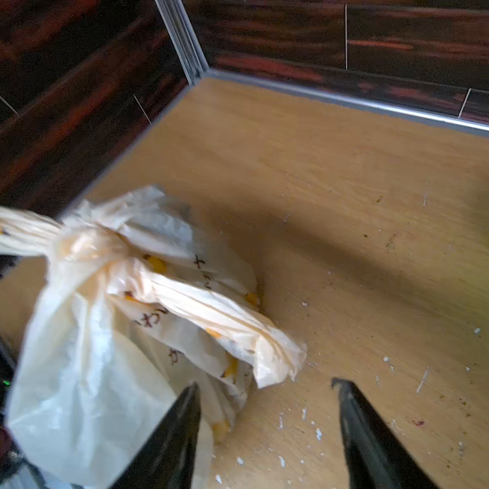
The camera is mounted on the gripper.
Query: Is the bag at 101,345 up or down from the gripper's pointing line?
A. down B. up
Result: A
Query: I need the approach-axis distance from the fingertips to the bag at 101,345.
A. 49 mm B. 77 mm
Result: A
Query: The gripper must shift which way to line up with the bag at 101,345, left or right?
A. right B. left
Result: B
